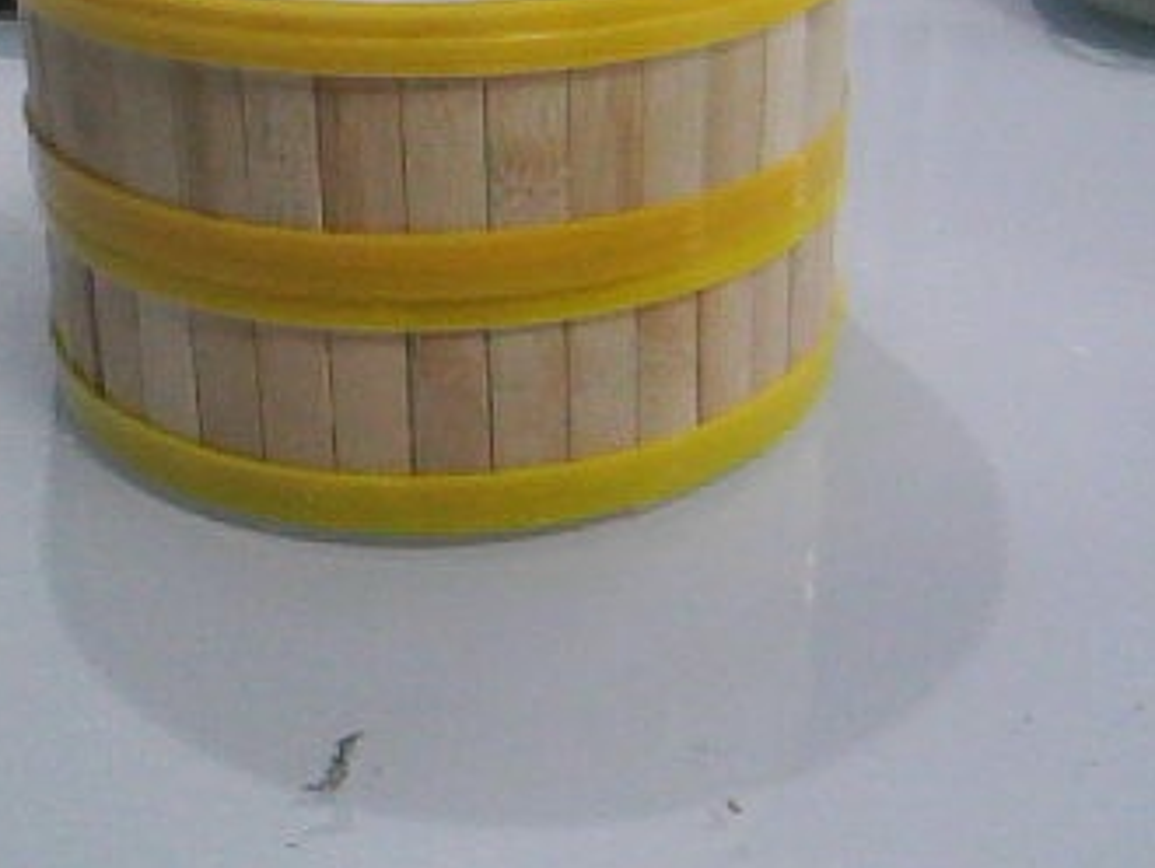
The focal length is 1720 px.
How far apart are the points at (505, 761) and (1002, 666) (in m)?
0.108
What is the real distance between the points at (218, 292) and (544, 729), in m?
0.120
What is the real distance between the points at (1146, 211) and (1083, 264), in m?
0.053
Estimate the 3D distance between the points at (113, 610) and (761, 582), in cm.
14.5
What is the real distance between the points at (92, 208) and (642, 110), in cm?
13.1
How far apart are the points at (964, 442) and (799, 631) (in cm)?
9.2
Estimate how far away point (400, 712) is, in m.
0.353
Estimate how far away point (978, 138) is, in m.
0.636
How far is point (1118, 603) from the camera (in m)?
0.383
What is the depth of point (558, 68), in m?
0.363
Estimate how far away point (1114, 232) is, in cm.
56.2
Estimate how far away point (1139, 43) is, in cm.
72.3
